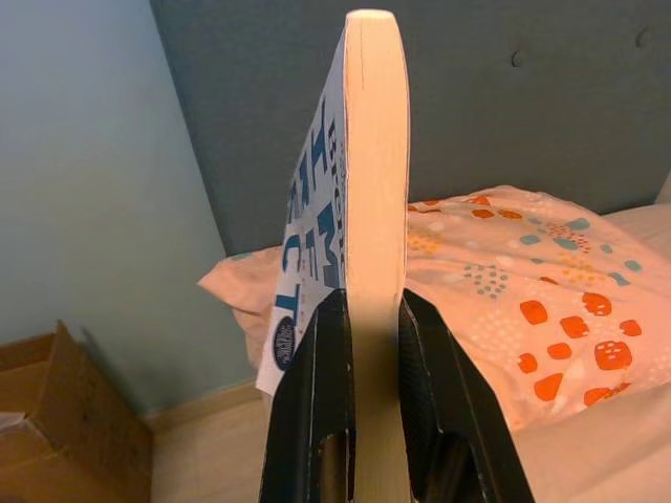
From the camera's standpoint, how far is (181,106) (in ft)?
1.609

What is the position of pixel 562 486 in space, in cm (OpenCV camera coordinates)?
(22.7, 24.1, 43.3)

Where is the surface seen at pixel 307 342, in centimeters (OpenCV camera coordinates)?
(-0.6, 1.8, 8.2)

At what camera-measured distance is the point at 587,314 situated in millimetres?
465

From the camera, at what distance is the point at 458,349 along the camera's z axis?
3.08 inches

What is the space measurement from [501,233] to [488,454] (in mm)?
539

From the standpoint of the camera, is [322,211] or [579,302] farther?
[579,302]

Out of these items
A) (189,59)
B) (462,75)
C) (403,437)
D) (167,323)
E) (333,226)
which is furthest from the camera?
(167,323)

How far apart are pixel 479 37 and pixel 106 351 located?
79.9 cm

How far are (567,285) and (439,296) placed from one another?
0.488ft

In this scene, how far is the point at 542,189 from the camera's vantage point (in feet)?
2.395

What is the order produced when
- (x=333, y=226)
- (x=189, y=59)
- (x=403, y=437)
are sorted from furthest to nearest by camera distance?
1. (x=189, y=59)
2. (x=333, y=226)
3. (x=403, y=437)

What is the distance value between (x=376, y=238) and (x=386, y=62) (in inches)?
1.69

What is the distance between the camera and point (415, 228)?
57.5 cm

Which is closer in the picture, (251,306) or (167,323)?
(251,306)

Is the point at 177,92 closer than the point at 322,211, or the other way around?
the point at 322,211

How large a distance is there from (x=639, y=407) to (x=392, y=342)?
549mm

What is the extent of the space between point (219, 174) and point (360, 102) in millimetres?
471

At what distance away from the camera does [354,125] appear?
0.100 m

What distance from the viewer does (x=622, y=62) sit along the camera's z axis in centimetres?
63.1

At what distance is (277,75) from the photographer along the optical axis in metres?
0.491

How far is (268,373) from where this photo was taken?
0.748ft

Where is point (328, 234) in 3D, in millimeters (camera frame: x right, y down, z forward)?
(-2, -4, 123)
